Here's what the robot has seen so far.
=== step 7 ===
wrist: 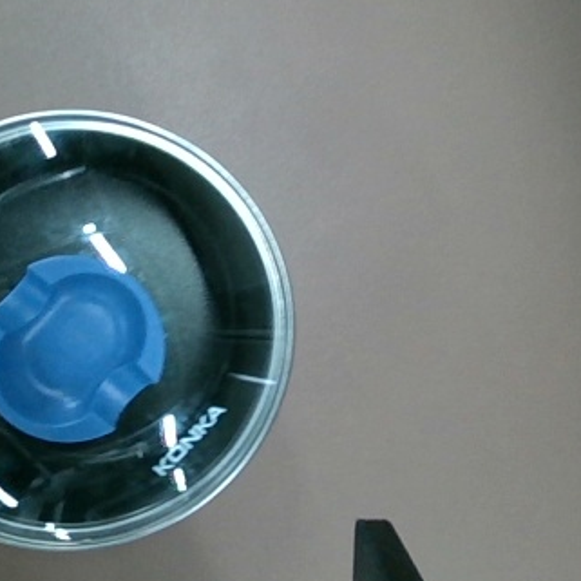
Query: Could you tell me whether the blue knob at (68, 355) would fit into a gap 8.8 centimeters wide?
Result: Yes
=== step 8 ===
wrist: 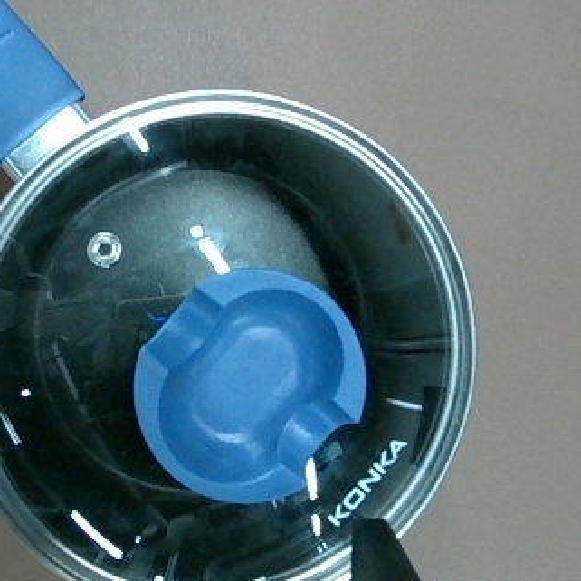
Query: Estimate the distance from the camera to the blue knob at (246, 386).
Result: The camera is 18.5 centimeters from the blue knob at (246, 386).
